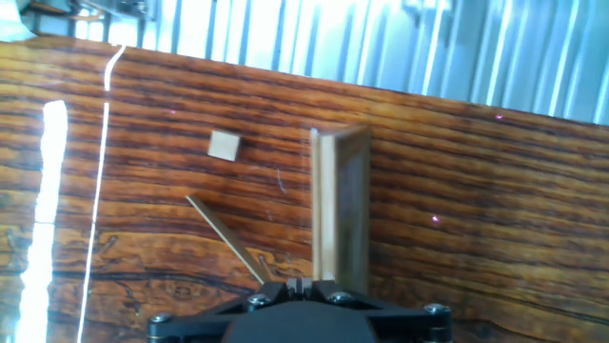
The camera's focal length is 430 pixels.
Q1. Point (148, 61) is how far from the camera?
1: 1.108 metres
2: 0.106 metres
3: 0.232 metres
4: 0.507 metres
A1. 4

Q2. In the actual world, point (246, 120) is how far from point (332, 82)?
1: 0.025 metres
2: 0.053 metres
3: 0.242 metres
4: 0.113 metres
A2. 4

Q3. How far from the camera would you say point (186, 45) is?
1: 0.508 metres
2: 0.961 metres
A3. 1

